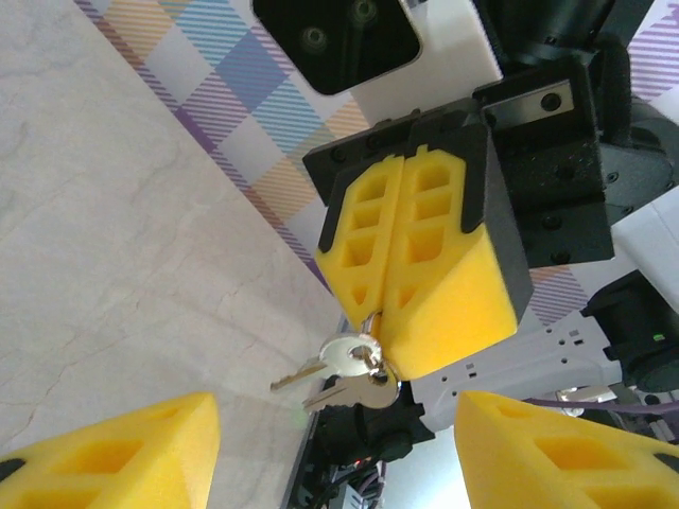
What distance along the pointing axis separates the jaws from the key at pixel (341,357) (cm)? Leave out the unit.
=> 1.2
